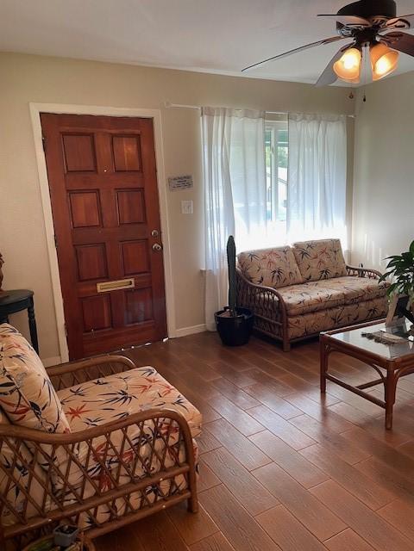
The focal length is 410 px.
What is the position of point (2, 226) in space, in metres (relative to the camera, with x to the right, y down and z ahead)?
(-1.62, -0.39, 3.24)

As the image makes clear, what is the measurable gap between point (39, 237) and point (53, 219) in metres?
0.19

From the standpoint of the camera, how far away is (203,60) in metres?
3.53

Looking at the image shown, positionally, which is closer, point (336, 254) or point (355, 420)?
point (355, 420)

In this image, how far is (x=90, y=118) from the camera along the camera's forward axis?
344 centimetres

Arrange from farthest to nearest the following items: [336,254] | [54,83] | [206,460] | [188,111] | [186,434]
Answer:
[336,254] → [188,111] → [54,83] → [206,460] → [186,434]

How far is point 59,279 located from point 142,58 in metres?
1.99

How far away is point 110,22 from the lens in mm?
2652

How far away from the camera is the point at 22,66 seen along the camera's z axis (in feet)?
10.4

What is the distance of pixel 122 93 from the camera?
3547mm

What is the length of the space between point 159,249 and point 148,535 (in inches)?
101

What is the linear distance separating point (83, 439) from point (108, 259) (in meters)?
2.33

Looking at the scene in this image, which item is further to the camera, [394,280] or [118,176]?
[394,280]

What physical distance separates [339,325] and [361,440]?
170 centimetres

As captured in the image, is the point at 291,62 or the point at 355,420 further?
the point at 291,62

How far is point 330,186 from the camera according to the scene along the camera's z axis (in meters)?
4.74

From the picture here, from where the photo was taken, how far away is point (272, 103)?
14.1 ft

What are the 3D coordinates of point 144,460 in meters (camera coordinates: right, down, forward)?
(-0.26, 0.77, 1.70)

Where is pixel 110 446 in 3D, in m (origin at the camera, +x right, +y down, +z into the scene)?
(-0.38, 0.67, 1.60)

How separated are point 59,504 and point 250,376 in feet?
6.16

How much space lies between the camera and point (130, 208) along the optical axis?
3717 millimetres

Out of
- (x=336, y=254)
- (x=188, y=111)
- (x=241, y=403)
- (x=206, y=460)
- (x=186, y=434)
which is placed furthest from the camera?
(x=336, y=254)

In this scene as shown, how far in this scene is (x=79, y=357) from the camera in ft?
12.1
